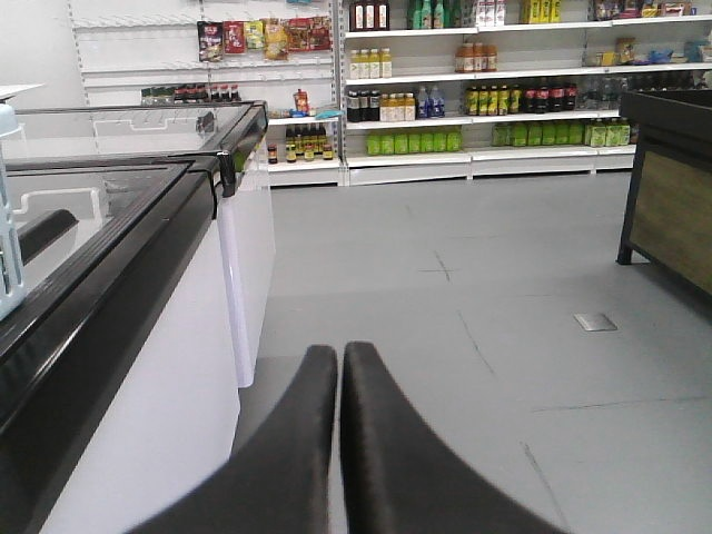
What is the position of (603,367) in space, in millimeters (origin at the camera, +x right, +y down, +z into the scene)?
(820, 393, 1739)

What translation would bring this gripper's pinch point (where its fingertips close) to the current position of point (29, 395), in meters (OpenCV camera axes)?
(-0.183, 0.059, 0.202)

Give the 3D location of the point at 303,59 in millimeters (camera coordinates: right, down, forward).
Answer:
(-280, -1306, 3926)

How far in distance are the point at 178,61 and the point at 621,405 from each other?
138.63 inches

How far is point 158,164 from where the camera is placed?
3.037 ft

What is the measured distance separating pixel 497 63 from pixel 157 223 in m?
3.821

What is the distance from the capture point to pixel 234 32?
3.839 meters

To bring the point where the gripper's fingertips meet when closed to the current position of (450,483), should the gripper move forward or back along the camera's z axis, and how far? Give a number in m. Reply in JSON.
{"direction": "back", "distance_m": 0.052}

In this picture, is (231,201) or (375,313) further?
(375,313)

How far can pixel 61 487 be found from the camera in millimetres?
350

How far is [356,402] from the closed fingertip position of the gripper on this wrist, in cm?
2.9

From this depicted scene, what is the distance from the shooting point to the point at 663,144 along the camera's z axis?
211.2cm

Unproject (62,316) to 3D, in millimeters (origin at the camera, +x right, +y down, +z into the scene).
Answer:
(-207, 55, 410)

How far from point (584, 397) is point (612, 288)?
0.803 m

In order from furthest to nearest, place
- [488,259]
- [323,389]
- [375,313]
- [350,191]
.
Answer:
[350,191]
[488,259]
[375,313]
[323,389]

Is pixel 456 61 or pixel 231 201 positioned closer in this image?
pixel 231 201

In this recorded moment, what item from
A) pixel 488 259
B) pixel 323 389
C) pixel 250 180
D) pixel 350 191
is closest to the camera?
pixel 323 389

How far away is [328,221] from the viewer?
10.432 ft

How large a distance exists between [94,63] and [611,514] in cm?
402.7

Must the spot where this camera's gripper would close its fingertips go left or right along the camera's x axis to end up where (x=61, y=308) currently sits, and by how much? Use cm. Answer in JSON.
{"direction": "left", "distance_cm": 21.5}

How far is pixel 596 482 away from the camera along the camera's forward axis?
1.311m

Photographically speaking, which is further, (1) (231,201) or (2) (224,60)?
(2) (224,60)

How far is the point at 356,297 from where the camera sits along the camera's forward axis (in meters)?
2.253

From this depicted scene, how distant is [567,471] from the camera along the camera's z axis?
1.348 m

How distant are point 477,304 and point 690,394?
0.761 meters

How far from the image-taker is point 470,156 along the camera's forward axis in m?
3.937

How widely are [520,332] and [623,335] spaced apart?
0.345 metres
